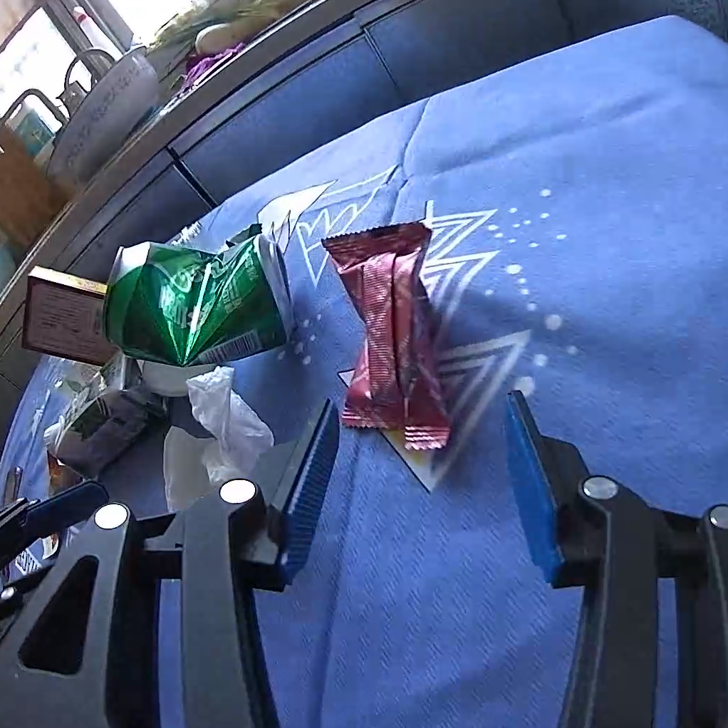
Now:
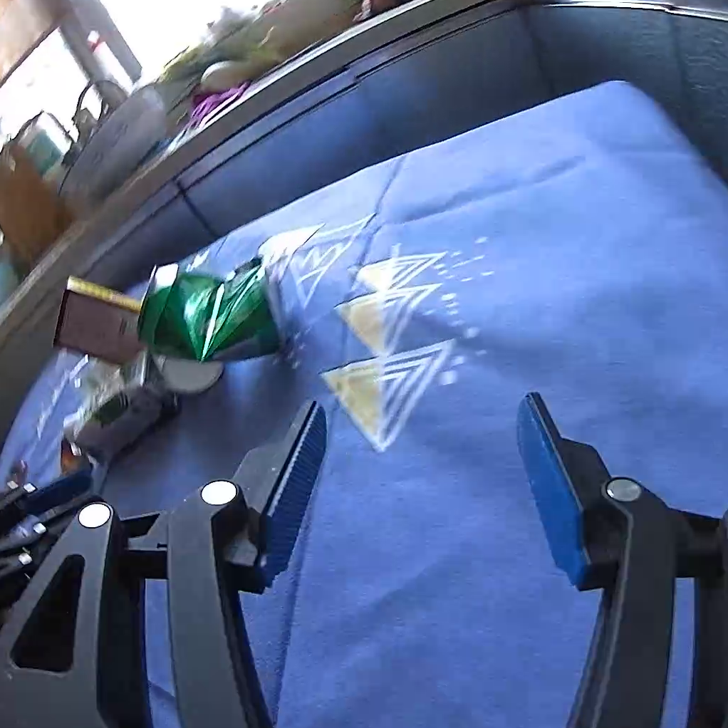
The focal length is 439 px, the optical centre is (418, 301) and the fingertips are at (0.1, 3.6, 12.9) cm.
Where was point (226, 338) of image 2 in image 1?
[216, 330]
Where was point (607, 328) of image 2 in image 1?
out of view
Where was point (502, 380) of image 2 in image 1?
[612, 390]
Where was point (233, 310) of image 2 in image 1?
[223, 293]
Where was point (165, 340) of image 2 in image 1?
[136, 338]
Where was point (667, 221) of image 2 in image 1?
out of view
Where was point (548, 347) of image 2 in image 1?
[666, 343]
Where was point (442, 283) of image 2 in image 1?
[500, 250]
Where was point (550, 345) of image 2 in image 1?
[669, 340]
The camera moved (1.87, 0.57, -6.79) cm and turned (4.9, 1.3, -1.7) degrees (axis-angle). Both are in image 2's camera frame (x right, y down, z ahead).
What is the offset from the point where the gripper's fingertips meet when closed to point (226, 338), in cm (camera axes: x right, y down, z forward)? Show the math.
Match in image 1: (216, 330)
Lens distortion: large, but it has little effect on this depth
Without the rotation = (216, 330) rotated by (-4.9, -1.3, 1.7) degrees = (201, 362)
Shift in x = 201 - 226 = -25 px
Pixels from centre = 201 - 418 = -217 px
Depth = (focal length * move right - pixels from centre * move ahead) / shift = (439 * 1.87 - (-217) * (-6.79)) / (-25) = (820.93 - 1473.43) / (-25) = -652.5 / (-25) = 26.1 cm
Right of the camera ~ -12.2 cm
Down from the camera ~ 2.4 cm
Offset = (right, down, depth) - fingertips = (-12.2, 2.4, 26.1) - (0.1, 3.6, 12.9) = (-12.3, -1.2, 13.2) cm
Between the fingers? no
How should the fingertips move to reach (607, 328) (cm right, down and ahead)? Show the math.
Match in image 1: out of view, so can't triangulate
Estimated depth ~ 19.0 cm
Right of the camera ~ 8.8 cm
Down from the camera ~ 1.3 cm
Offset = (right, down, depth) - fingertips = (8.8, 1.3, 19.0) - (0.1, 3.6, 12.9) = (8.7, -2.3, 6.1) cm
Between the fingers? no
